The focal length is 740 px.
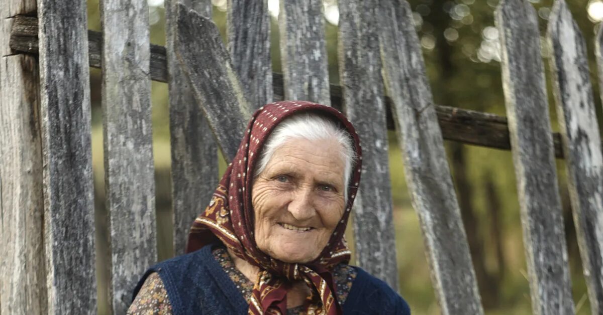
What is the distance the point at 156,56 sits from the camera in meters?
2.77

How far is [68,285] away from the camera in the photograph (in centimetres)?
245

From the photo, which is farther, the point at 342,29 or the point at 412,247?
the point at 412,247

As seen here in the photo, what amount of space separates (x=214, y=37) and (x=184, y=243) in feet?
2.58

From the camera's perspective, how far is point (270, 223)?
7.78 ft

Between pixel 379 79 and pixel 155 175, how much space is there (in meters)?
2.49

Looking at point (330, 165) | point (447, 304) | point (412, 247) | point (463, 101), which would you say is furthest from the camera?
point (412, 247)

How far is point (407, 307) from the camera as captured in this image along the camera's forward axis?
268 centimetres

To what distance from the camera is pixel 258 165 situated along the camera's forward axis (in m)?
2.41

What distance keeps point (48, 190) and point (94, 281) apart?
35cm

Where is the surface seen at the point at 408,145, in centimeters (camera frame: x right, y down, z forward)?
(45, -5, 312)

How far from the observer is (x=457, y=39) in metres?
5.63

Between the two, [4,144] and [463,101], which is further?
[463,101]

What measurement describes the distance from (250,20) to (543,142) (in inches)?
56.6

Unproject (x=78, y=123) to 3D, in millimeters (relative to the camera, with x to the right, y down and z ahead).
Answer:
(-760, -115, 2516)

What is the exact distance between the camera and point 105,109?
258 centimetres

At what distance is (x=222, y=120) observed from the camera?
9.05 ft

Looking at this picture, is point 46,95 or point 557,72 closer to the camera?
point 46,95

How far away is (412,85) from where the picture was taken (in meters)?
3.18

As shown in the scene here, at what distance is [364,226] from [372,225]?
1.4 inches

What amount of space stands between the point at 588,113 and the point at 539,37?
0.45m

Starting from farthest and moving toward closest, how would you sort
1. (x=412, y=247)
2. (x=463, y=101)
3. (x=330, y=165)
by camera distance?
(x=412, y=247), (x=463, y=101), (x=330, y=165)

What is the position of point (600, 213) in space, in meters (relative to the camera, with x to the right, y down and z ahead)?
(1.39, 0.26, 3.45)
